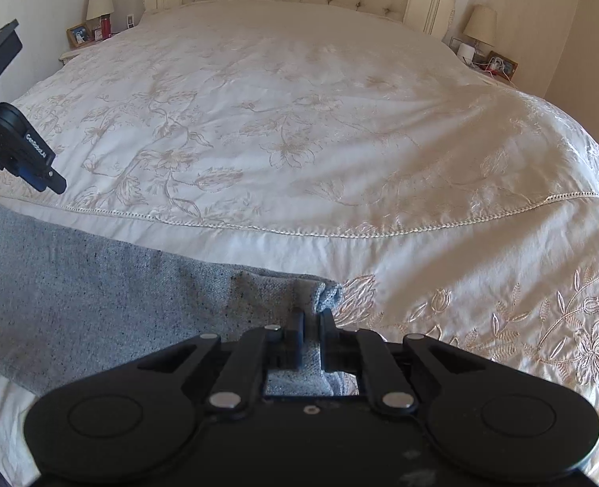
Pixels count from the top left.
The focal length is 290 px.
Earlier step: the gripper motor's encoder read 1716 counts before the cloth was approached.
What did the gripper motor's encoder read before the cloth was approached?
1716 counts
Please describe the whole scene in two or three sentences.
A black gripper is at the end of a folded grey cloth lying on a large bed with a shiny, embroidered cream cover. Part of another black device shows at the left edge. At the far end of the bed are a pale headboard and, on either side, a lamp and framed pictures.
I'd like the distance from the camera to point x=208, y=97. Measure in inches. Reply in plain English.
Somewhere near 18.7 inches.
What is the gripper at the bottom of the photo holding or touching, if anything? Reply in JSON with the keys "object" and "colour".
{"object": "folded cloth", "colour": "grey"}
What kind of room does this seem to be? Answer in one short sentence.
It looks like a bedroom.
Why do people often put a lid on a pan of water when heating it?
The lid keeps heat in, so the water boils sooner.
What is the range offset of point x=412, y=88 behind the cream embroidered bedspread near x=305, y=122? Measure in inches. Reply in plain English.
Approximately 5.2 inches.
